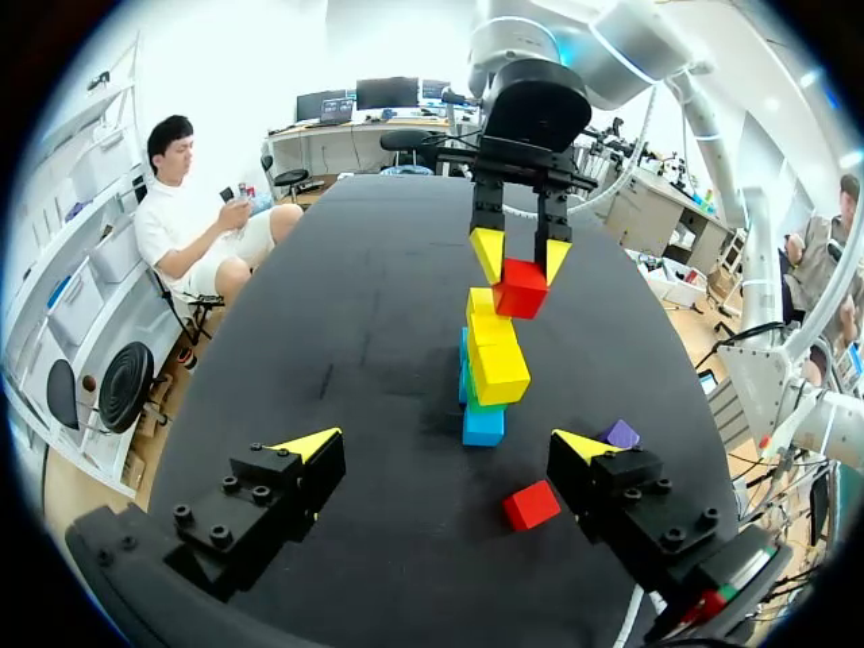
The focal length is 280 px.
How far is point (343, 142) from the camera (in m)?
2.409
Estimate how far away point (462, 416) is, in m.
0.252
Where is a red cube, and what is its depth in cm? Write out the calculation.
Pixel: (520, 290)
Opposite edges: (516, 316), (524, 261)
Size in pixels = √((524 − 516)² + (316 − 261)²) = 56 px
Real size ≈ 4.0 cm
Distance from the camera = focal length × real size / size in pixels = 280 × 4.0 / 56 = 20.0 cm
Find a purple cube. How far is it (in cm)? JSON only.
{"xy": [618, 435], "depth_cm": 21.0}
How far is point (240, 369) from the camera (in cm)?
25.8
